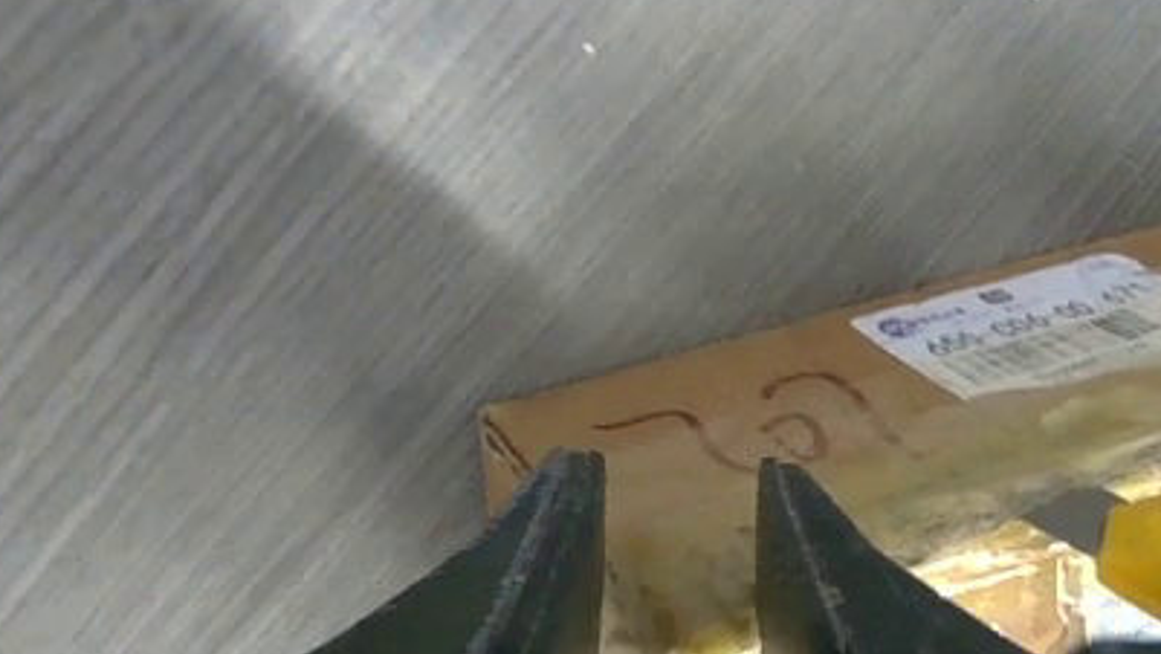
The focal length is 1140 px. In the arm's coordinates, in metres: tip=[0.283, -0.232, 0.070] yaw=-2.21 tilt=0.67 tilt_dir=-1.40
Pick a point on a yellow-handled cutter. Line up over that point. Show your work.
Yellow-handled cutter: at (1153, 536)
Going straight down, the gripper lands at: (517, 325)
Error right in the image ~ 0.050 m
Error up in the image ~ -0.005 m
Image right, in the arm's axes = (cos(yaw), sin(yaw)) = (cos(-2.21), sin(-2.21)) = (-0.597, -0.803)
Image up, in the arm's axes = (-sin(yaw), cos(yaw)) = (0.803, -0.597)
Move = error right * image right + error up * image up = 0.050 * (-0.597, -0.803) + (-0.005) * (0.803, -0.597) = (-0.034, -0.037) m
New position = tip + move = (0.283, -0.232) + (-0.034, -0.037) = (0.249, -0.269) m
Distance to move = sqrt((-0.034)**2 + (-0.037)**2) = 0.050 m
Lined up to begin with (within 0.02 m)? 0.050 >= 0.02, so no
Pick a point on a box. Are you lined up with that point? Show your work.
Box: at (930, 447)
Going straight down, the gripper lands at: (517, 325)
Error right in the image ~ 0.049 m
Error up in the image ~ -0.012 m
Image right, in the arm's axes = (cos(yaw), sin(yaw)) = (cos(-2.21), sin(-2.21)) = (-0.597, -0.803)
Image up, in the arm's axes = (-sin(yaw), cos(yaw)) = (0.803, -0.597)
Move = error right * image right + error up * image up = 0.049 * (-0.597, -0.803) + (-0.012) * (0.803, -0.597) = (-0.039, -0.032) m
New position = tip + move = (0.283, -0.232) + (-0.039, -0.032) = (0.244, -0.264) m
Distance to move = sqrt((-0.039)**2 + (-0.032)**2) = 0.050 m
Lined up (within 0.02 m)? 0.050 >= 0.02, so no
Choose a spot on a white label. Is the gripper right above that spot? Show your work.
White label: at (1046, 322)
Going straight down, the gripper lands at: (517, 325)
Error right in the image ~ 0.099 m
Error up in the image ~ -0.010 m
Image right, in the arm's axes = (cos(yaw), sin(yaw)) = (cos(-2.21), sin(-2.21)) = (-0.597, -0.803)
Image up, in the arm's axes = (-sin(yaw), cos(yaw)) = (0.803, -0.597)
Move = error right * image right + error up * image up = 0.099 * (-0.597, -0.803) + (-0.010) * (0.803, -0.597) = (-0.067, -0.074) m
New position = tip + move = (0.283, -0.232) + (-0.067, -0.074) = (0.216, -0.306) m
Distance to move = sqrt((-0.067)**2 + (-0.074)**2) = 0.100 m
Lined up (within 0.02 m)? 0.100 >= 0.02, so no
